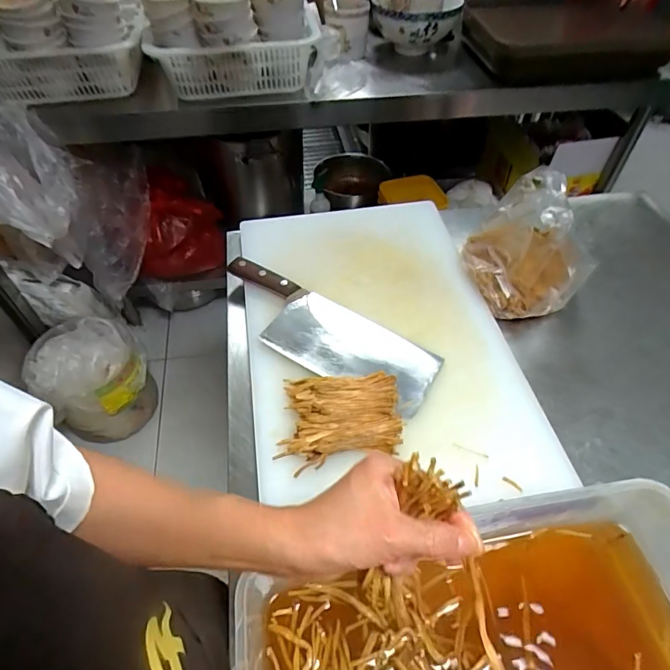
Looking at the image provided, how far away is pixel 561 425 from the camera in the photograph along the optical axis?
1.843ft

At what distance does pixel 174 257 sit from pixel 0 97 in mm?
593

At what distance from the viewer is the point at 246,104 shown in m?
1.184

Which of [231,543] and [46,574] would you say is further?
[231,543]

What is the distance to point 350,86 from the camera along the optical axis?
1.244 m

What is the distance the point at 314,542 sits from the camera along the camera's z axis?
0.870 ft

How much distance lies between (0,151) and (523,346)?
126.7 cm

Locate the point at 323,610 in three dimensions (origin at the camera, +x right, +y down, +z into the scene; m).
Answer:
(-0.010, 0.234, 0.385)

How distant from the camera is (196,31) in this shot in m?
1.144

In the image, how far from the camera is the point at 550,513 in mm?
393

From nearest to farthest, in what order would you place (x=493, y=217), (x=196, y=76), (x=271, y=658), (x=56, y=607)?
(x=56, y=607), (x=271, y=658), (x=493, y=217), (x=196, y=76)

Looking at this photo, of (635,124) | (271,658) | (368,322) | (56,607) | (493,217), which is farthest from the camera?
(635,124)

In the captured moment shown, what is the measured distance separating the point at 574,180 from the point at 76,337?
5.357 ft

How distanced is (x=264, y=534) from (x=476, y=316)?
0.481 metres

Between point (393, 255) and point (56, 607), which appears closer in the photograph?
point (56, 607)

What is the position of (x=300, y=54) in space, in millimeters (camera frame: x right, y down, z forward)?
(-86, -701, 1135)

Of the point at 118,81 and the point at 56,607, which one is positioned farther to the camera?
the point at 118,81

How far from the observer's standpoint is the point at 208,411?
1.590 metres

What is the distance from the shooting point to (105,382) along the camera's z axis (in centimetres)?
118.7

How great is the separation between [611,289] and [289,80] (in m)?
0.916

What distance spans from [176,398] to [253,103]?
3.260 feet

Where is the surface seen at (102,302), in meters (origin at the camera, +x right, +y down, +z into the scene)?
(-0.736, -0.103, 1.435)

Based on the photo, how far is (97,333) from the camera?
1.329 m
